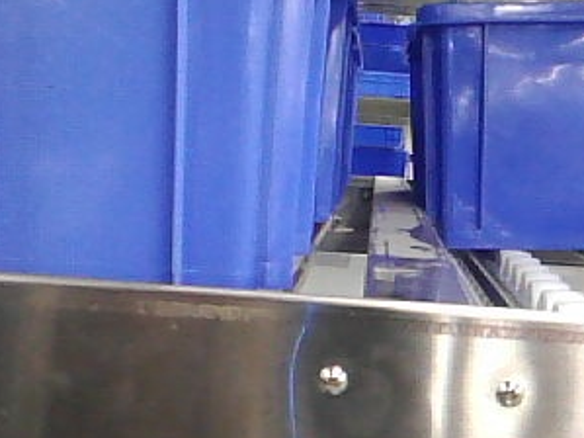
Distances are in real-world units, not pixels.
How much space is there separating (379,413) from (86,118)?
0.427 ft

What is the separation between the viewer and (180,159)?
0.309 metres

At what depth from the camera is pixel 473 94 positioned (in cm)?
68.1

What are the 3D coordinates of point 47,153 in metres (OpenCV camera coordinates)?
(-0.076, -0.020, 0.314)

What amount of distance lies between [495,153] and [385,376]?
0.413 meters

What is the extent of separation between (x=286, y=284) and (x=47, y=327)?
8.6 centimetres

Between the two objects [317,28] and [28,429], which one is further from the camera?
[317,28]

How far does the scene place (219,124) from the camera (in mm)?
311

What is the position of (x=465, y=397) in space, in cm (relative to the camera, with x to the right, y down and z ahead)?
(5.4, 5.6, 29.9)

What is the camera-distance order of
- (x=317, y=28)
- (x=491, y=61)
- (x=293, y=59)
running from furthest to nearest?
(x=491, y=61), (x=317, y=28), (x=293, y=59)

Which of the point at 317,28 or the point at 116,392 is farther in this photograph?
the point at 317,28

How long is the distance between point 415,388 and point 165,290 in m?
0.083

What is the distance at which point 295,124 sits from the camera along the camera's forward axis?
1.149 feet

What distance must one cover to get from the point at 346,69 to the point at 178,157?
20.57 inches

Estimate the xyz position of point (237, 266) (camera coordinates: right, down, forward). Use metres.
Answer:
(-0.018, 0.016, 0.319)

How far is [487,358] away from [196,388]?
3.58 inches

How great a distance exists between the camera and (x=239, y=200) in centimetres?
31.5

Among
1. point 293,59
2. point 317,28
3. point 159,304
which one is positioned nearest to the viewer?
point 159,304

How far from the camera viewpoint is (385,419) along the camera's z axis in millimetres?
299

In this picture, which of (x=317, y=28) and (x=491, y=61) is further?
(x=491, y=61)

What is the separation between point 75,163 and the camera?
1.029 feet

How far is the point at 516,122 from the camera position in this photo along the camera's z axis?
2.223 ft

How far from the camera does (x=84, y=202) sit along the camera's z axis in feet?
1.035
